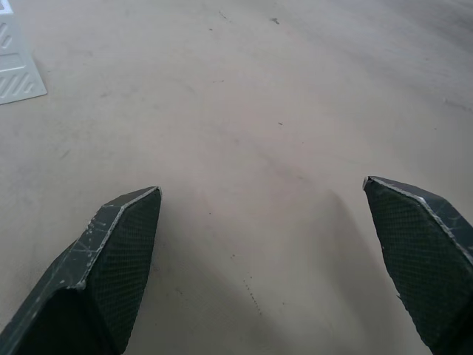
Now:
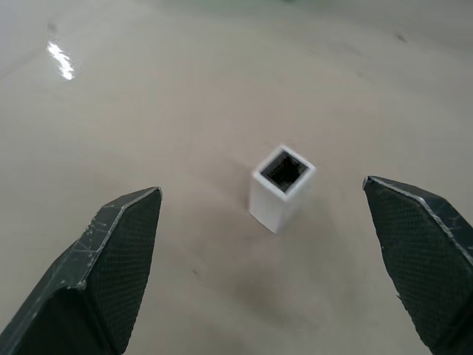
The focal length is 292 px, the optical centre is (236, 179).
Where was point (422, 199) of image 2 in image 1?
on the gripper
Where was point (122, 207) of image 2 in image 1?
on the gripper
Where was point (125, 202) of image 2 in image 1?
on the gripper
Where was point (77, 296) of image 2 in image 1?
on the gripper
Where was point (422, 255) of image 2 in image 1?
on the gripper
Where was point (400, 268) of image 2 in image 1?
on the gripper
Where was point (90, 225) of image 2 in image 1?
on the gripper
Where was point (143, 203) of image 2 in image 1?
on the gripper
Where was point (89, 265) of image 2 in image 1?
on the gripper
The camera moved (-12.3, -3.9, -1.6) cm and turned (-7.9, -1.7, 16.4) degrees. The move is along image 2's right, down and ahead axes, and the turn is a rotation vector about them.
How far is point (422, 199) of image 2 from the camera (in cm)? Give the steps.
Match in image 1: it moves with the camera, so can't triangulate
Depth by eye ~ 7.4 cm
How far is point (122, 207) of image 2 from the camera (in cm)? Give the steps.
Match in image 1: it moves with the camera, so can't triangulate
Depth by eye ~ 7.4 cm
